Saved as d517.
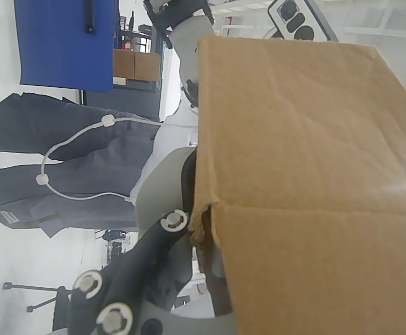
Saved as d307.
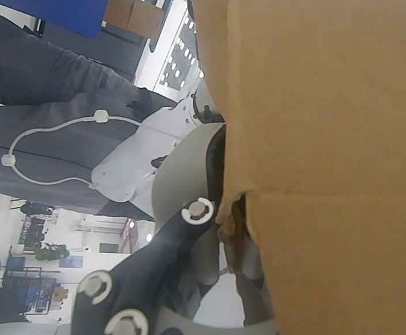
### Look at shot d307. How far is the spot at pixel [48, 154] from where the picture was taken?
657mm

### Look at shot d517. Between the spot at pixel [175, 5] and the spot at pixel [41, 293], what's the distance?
2917mm

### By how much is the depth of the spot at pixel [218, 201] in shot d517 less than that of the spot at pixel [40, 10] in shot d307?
468mm

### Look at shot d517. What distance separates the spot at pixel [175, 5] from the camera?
186mm

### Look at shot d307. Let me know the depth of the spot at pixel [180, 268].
78mm

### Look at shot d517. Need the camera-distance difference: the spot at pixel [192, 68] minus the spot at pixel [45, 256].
-2250mm

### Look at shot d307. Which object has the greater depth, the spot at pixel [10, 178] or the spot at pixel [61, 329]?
the spot at pixel [10, 178]

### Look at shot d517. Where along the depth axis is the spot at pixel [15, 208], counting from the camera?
612mm

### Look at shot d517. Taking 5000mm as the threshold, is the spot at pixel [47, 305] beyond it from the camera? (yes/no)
no

